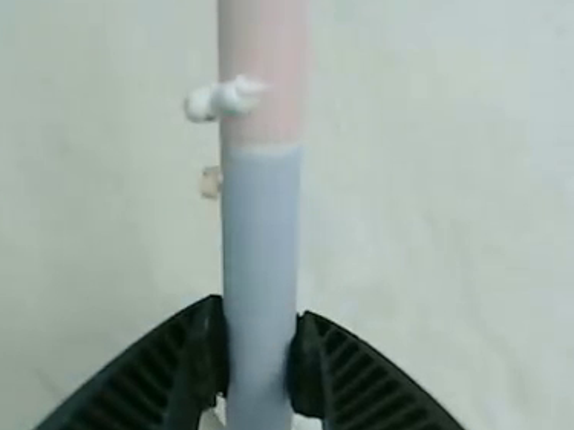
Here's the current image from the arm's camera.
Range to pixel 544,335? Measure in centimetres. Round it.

20 centimetres

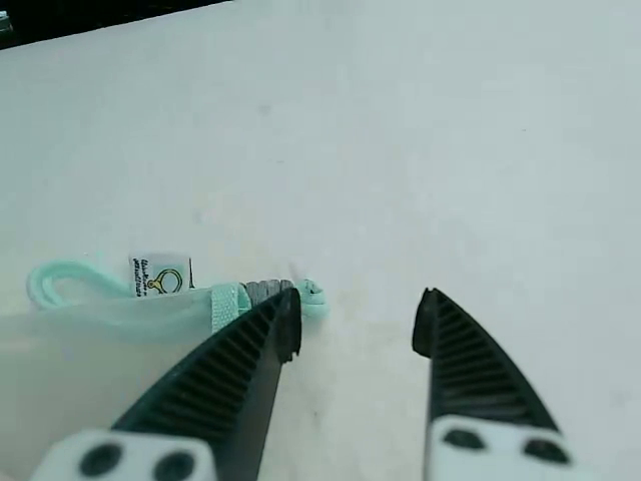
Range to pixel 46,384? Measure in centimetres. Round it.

20 centimetres

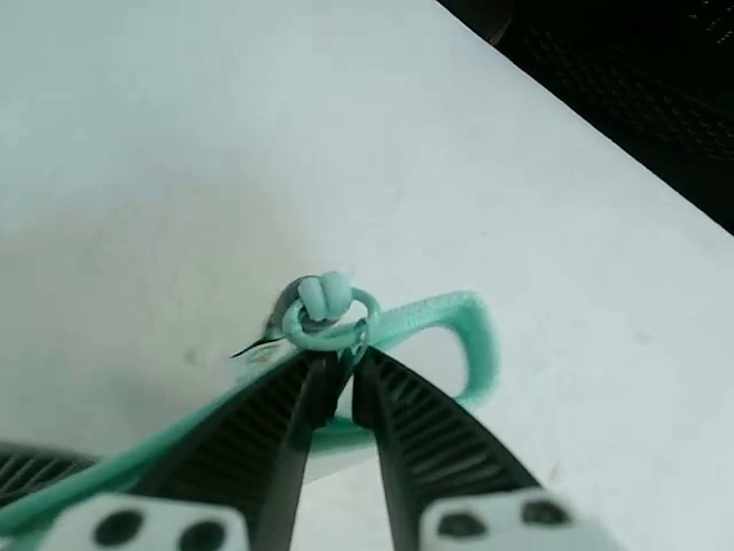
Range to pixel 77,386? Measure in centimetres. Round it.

27 centimetres

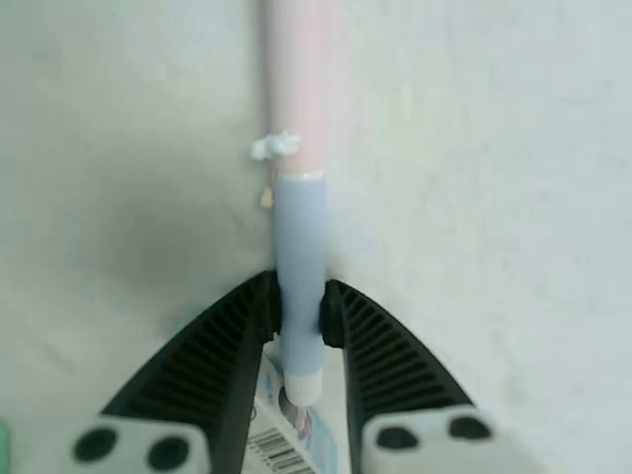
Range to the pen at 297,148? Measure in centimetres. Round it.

12 centimetres

